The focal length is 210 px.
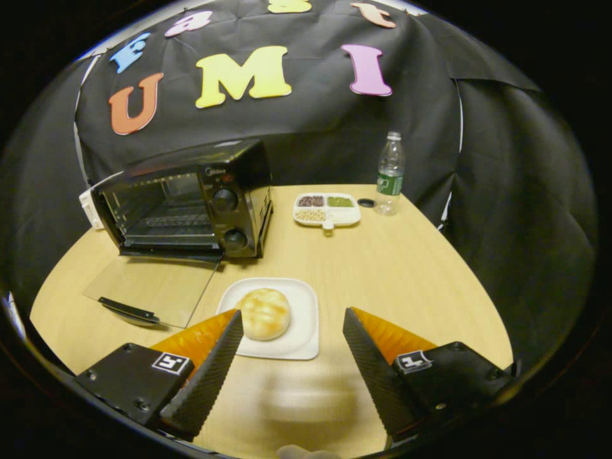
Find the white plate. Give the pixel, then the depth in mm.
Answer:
(303, 325), 244 mm

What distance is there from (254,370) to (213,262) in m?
0.22

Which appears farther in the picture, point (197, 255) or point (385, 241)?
point (385, 241)

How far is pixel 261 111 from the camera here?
60.0cm

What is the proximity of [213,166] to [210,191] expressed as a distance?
4.4 cm

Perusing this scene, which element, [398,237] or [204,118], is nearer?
[398,237]

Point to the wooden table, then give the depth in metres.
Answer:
(393, 274), 0.320 metres

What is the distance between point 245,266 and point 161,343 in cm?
28.2

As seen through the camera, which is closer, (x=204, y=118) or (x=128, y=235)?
(x=128, y=235)

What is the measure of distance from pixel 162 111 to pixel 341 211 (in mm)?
797

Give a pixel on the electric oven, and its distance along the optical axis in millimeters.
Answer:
(188,201), 480 millimeters

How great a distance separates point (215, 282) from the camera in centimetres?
32.1

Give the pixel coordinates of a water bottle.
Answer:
[390, 172]

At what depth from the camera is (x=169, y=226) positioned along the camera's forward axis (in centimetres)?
38.3

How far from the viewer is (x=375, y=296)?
0.930 ft

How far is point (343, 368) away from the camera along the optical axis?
187 mm

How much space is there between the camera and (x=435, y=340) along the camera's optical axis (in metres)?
0.20

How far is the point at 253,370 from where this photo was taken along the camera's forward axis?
0.18 metres

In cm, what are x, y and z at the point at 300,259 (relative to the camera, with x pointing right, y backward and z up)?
(-0.9, -36.7, -6.1)

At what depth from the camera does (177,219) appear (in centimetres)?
40.1

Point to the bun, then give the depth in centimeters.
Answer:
(265,312), 21.4 centimeters

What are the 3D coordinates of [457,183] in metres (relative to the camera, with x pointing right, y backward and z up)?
(0.694, -0.723, 0.236)
